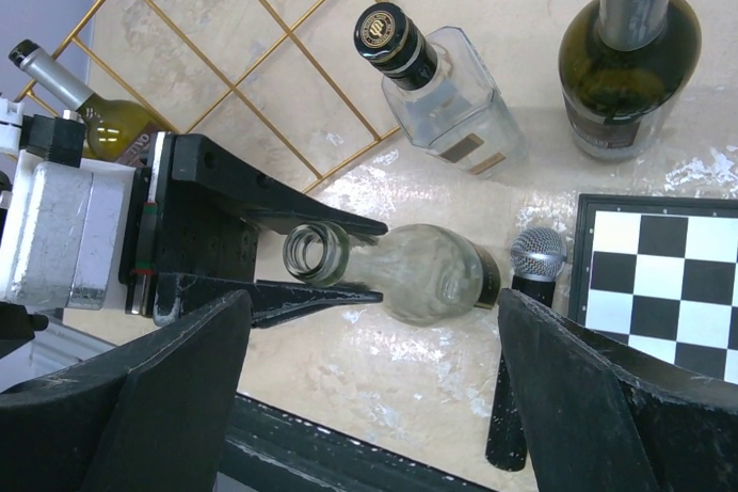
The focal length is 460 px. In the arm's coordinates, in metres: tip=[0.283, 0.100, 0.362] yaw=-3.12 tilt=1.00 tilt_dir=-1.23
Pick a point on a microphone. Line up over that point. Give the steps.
Microphone: at (538, 247)
Going straight down, the gripper lands at: (526, 303)
Error right in the picture ~ 0.019 m
Error up in the picture ~ 0.052 m
Picture right, in the arm's axes = (cos(yaw), sin(yaw)) = (cos(-3.12), sin(-3.12)) = (-1.000, -0.022)
Picture up, in the arm's axes = (-sin(yaw), cos(yaw)) = (0.022, -1.000)
Move = error right * picture right + error up * picture up = 0.019 * (-1.000, -0.022) + 0.052 * (0.022, -1.000) = (-0.018, -0.052) m
Goal = tip + move = (0.283, 0.100) + (-0.018, -0.052) = (0.265, 0.048) m
Distance to move = sqrt((-0.018)**2 + (-0.052)**2) = 0.055 m
Already lined up (within 0.02 m)? 0.055 >= 0.02, so no
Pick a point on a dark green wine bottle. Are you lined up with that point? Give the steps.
Dark green wine bottle: at (628, 54)
Going straight down, the gripper lands at: (526, 303)
Error right in the picture ~ 0.088 m
Error up in the picture ~ 0.133 m
Picture right, in the arm's axes = (cos(yaw), sin(yaw)) = (cos(-3.12), sin(-3.12)) = (-1.000, -0.022)
Picture up, in the arm's axes = (-sin(yaw), cos(yaw)) = (0.022, -1.000)
Move = error right * picture right + error up * picture up = 0.088 * (-1.000, -0.022) + 0.133 * (0.022, -1.000) = (-0.085, -0.135) m
Goal = tip + move = (0.283, 0.100) + (-0.085, -0.135) = (0.198, -0.035) m
Distance to move = sqrt((-0.085)**2 + (-0.135)**2) = 0.160 m
Lined up (within 0.02 m)? 0.160 >= 0.02, so no
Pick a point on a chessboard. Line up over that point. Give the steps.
Chessboard: at (694, 275)
Going straight down, the gripper lands at: (526, 303)
Error right in the picture ~ 0.141 m
Error up in the picture ~ 0.024 m
Picture right, in the arm's axes = (cos(yaw), sin(yaw)) = (cos(-3.12), sin(-3.12)) = (-1.000, -0.022)
Picture up, in the arm's axes = (-sin(yaw), cos(yaw)) = (0.022, -1.000)
Move = error right * picture right + error up * picture up = 0.141 * (-1.000, -0.022) + 0.024 * (0.022, -1.000) = (-0.140, -0.027) m
Goal = tip + move = (0.283, 0.100) + (-0.140, -0.027) = (0.143, 0.073) m
Distance to move = sqrt((-0.140)**2 + (-0.027)**2) = 0.143 m
Already lined up (within 0.02 m)? 0.143 >= 0.02, so no
